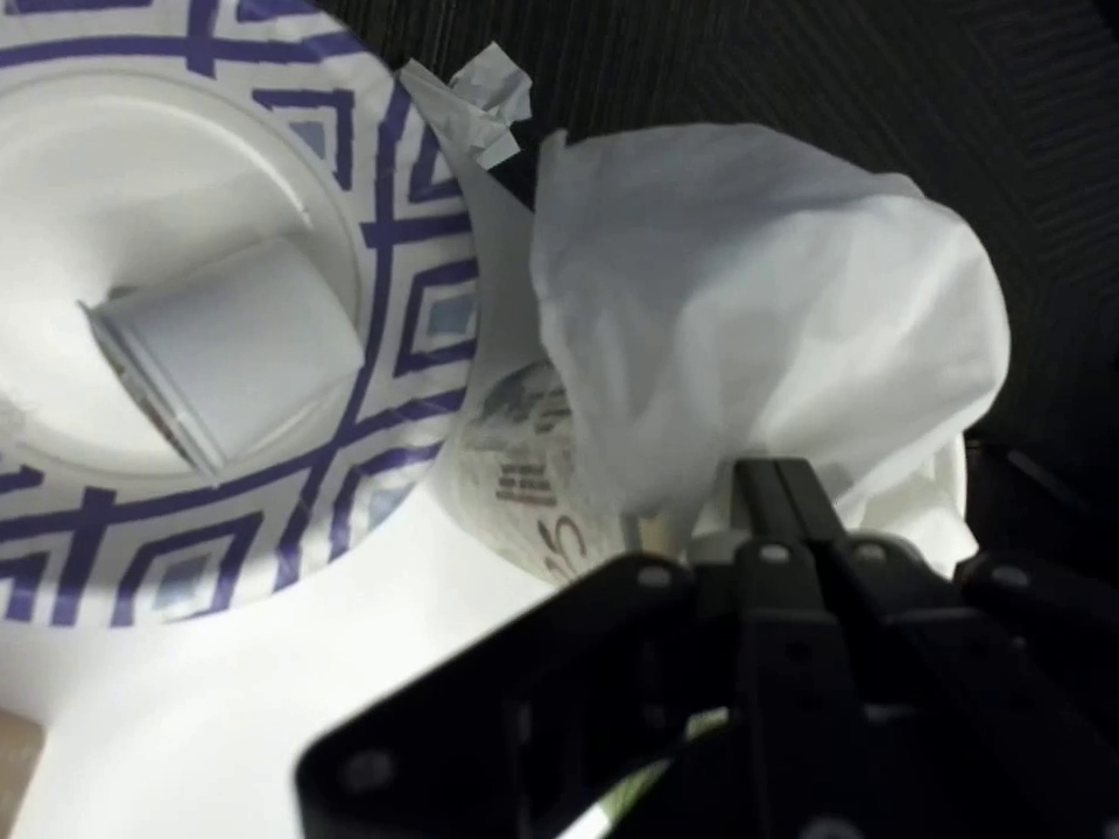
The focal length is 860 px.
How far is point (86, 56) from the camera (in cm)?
18.8
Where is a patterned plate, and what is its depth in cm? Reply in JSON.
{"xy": [107, 138], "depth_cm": 19.9}
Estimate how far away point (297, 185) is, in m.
0.218
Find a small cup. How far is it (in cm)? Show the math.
Location: (226, 342)
Endpoints: (139, 403), (314, 266)
Size in the image = sqrt((314 - 139)**2 + (403 - 266)**2) = 222 px
Real size ~ 4.7 cm
Distance from the camera = focal length * real size / size in the image = 860 * 4.7 / 222 = 18.2 cm
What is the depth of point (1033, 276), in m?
1.388
